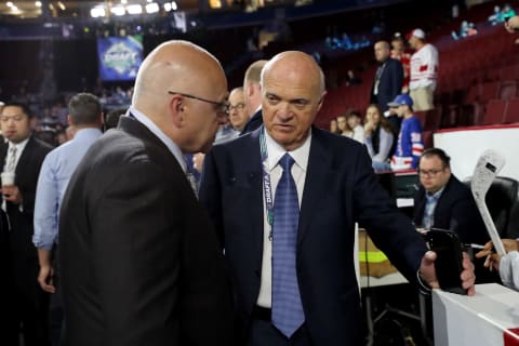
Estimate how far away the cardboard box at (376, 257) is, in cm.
288.3
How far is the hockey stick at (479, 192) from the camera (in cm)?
133.9
